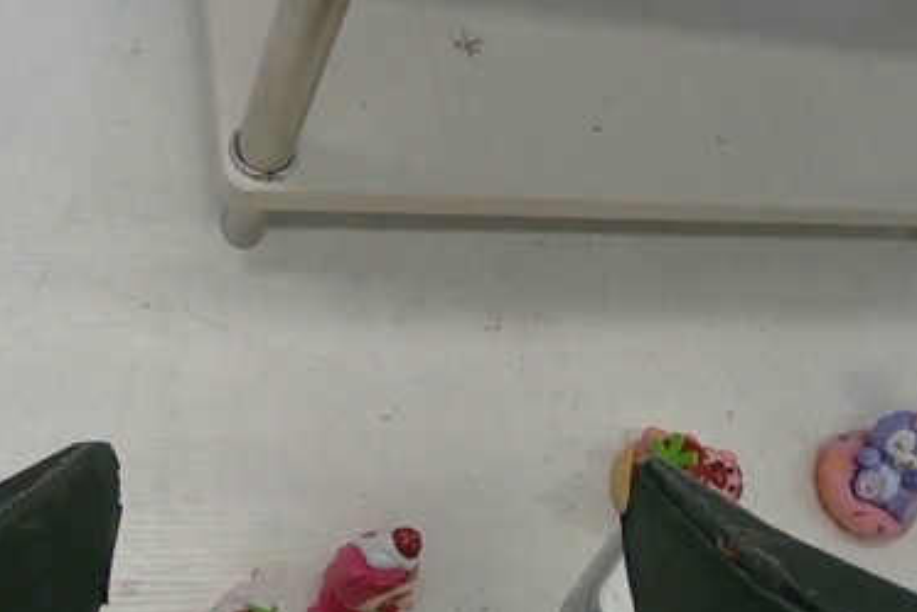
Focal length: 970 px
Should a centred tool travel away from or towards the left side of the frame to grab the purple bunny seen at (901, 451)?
Away from

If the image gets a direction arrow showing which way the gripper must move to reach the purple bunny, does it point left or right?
Right

